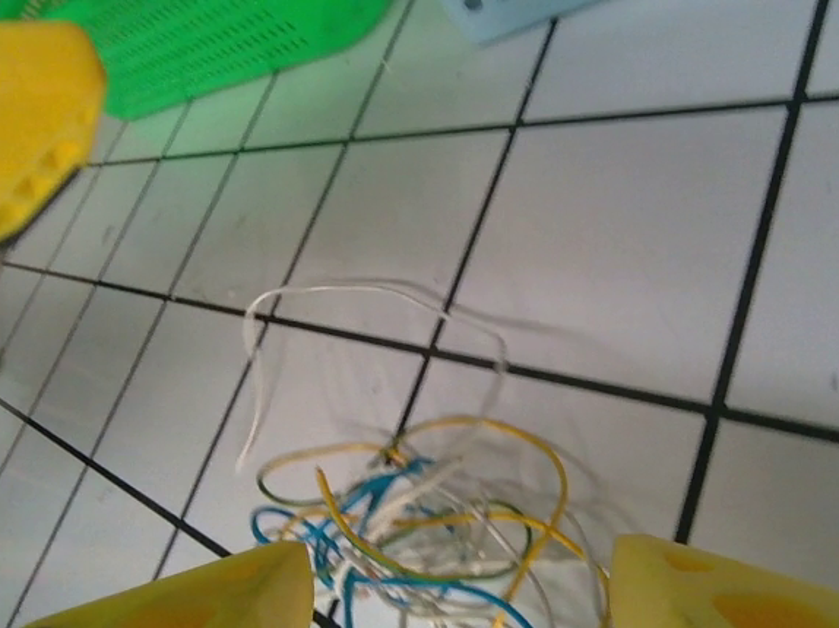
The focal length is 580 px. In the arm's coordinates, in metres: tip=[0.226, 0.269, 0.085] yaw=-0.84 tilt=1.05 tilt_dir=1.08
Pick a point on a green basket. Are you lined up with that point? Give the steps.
Green basket: pixel (168, 51)
Going straight down, the gripper lands at: (609, 602)
Offset right in the picture ≈ -0.203 m
Offset up in the picture ≈ 0.316 m
Picture right, in the arm's axes = (cos(yaw), sin(yaw)) = (cos(-0.84), sin(-0.84)) = (0.667, -0.745)
Picture up, in the arm's axes = (-sin(yaw), cos(yaw)) = (0.745, 0.667)
Move = offset right × picture right + offset up × picture up = -0.203 × (0.667, -0.745) + 0.316 × (0.745, 0.667) = (0.100, 0.362) m
Target = tip + move = (0.226, 0.269) + (0.100, 0.362) = (0.326, 0.631) m
Length of the move = √(0.100² + 0.362²) = 0.376 m
Lined up (within 0.02 m)? 0.376 ≥ 0.02, so no
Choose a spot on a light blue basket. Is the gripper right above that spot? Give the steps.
Light blue basket: pixel (486, 21)
Going straight down, the gripper lands at: (609, 602)
Offset right in the picture ≈ -0.011 m
Offset up in the picture ≈ 0.229 m
Picture right, in the arm's axes = (cos(yaw), sin(yaw)) = (cos(-0.84), sin(-0.84)) = (0.667, -0.745)
Picture up, in the arm's axes = (-sin(yaw), cos(yaw)) = (0.745, 0.667)
Move = offset right × picture right + offset up × picture up = -0.011 × (0.667, -0.745) + 0.229 × (0.745, 0.667) = (0.163, 0.161) m
Target = tip + move = (0.226, 0.269) + (0.163, 0.161) = (0.389, 0.430) m
Length of the move = √(0.163² + 0.161²) = 0.229 m
Lined up (within 0.02 m)? 0.229 ≥ 0.02, so no
